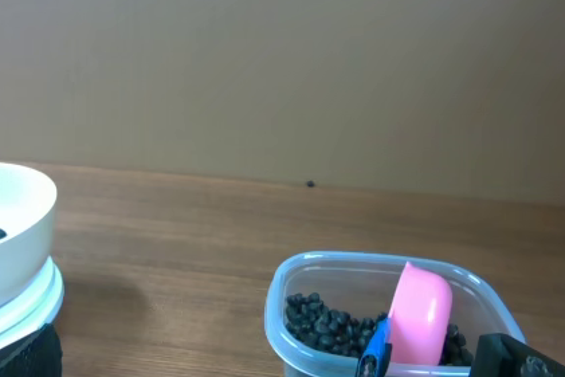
measured fingertip distance to the pink scoop located at 419,314 (inches)	8.1
